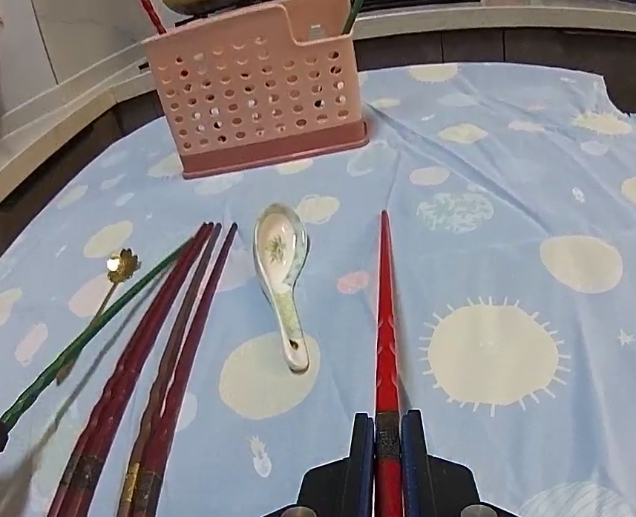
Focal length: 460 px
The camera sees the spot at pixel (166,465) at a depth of 18.8 cm.
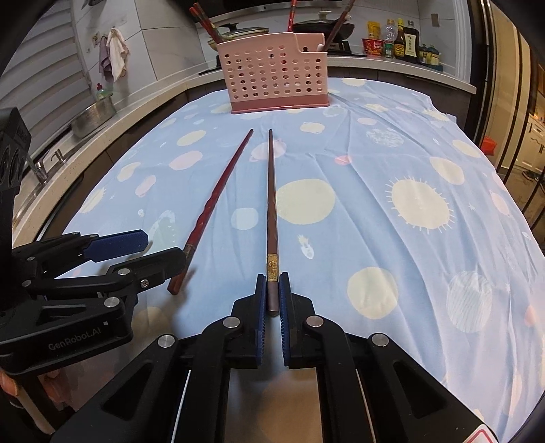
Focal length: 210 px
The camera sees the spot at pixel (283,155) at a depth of 22.3 cm.
